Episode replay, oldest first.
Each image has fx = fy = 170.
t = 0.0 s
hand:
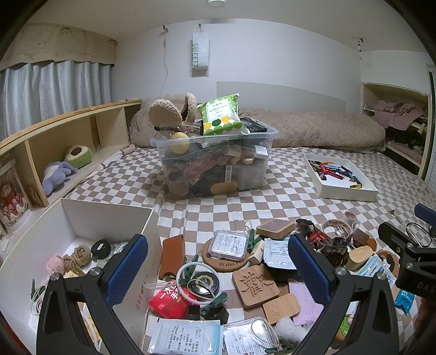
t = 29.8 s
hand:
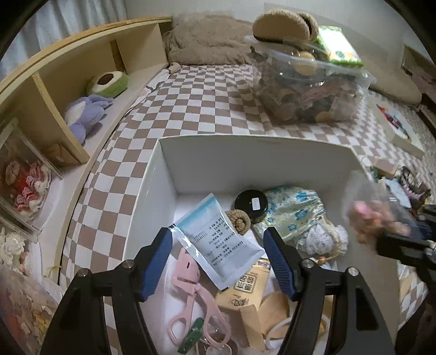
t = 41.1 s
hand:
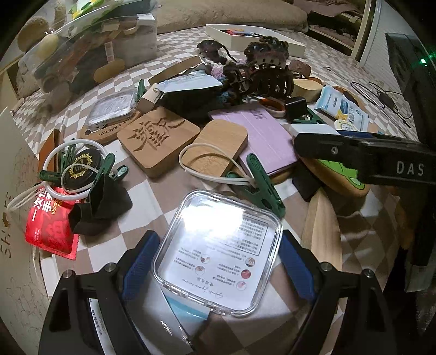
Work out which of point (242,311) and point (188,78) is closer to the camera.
Point (242,311)

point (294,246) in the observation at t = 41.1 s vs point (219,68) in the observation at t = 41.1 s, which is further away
Point (219,68) in the observation at t = 41.1 s

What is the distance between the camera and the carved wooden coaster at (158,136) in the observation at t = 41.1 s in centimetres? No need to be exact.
Around 15 centimeters

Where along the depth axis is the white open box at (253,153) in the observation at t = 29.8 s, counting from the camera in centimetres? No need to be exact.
Around 20 centimeters

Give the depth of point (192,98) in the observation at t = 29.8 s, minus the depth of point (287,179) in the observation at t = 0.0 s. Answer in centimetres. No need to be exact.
-14 centimeters

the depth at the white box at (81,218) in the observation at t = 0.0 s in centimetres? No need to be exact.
Around 28 centimeters

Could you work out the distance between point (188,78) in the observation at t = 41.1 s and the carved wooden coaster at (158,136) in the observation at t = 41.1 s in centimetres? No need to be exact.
Around 8 centimeters

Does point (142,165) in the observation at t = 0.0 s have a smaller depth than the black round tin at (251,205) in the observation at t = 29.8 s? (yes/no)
No

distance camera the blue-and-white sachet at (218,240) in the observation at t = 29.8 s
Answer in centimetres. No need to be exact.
Around 18 centimeters

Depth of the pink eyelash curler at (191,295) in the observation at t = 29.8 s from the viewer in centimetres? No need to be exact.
Around 16 centimeters

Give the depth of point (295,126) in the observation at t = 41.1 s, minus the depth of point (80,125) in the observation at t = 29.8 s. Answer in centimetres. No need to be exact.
-17 centimeters

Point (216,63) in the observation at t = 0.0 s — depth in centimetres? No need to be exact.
Around 98 centimeters

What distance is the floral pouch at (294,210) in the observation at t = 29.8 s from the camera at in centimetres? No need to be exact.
Around 22 centimeters

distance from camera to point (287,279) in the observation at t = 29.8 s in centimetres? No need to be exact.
Around 7 centimeters

